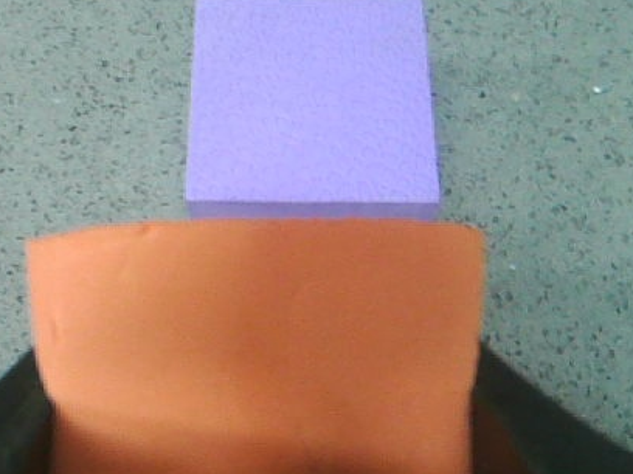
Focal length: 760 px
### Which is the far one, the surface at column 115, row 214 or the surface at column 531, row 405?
the surface at column 115, row 214

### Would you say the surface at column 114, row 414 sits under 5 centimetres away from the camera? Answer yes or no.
no

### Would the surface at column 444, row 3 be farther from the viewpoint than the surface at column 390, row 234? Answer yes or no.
yes

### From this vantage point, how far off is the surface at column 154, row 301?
approx. 8.8 centimetres

